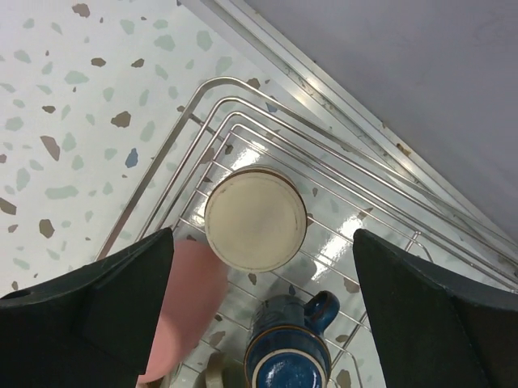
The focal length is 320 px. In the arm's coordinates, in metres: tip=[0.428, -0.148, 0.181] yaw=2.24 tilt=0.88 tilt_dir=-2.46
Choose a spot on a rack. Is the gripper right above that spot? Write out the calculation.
Rack: pixel (357, 191)
Going straight down, the gripper lands at: (264, 227)
Offset right in the image ≈ 0.089 m
Offset up in the image ≈ 0.025 m
Image right, in the arm's axes = (cos(yaw), sin(yaw)) = (cos(2.24), sin(2.24)) = (-0.620, 0.784)
Image up, in the arm's axes = (-sin(yaw), cos(yaw)) = (-0.784, -0.620)
Move = offset right × image right + offset up × image up = 0.089 × (-0.620, 0.784) + 0.025 × (-0.784, -0.620) = (-0.075, 0.054) m
New position = tip + move = (0.428, -0.148) + (-0.075, 0.054) = (0.353, -0.094) m
Length of the move = √((-0.075)² + 0.054²) = 0.092 m
Lined up (within 0.02 m)? 0.092 ≥ 0.02, so no
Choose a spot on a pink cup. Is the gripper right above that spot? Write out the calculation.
Pink cup: pixel (197, 288)
Going straight down, the gripper lands at: (264, 227)
Offset right in the image ≈ -0.047 m
Offset up in the image ≈ -0.043 m
Image right, in the arm's axes = (cos(yaw), sin(yaw)) = (cos(2.24), sin(2.24)) = (-0.620, 0.784)
Image up, in the arm's axes = (-sin(yaw), cos(yaw)) = (-0.784, -0.620)
Move = offset right × image right + offset up × image up = -0.047 × (-0.620, 0.784) + (-0.043) × (-0.784, -0.620) = (0.063, -0.010) m
New position = tip + move = (0.428, -0.148) + (0.063, -0.010) = (0.491, -0.158) m
Length of the move = √(0.063² + (-0.010)²) = 0.064 m
Lined up (within 0.02 m)? 0.064 ≥ 0.02, so no
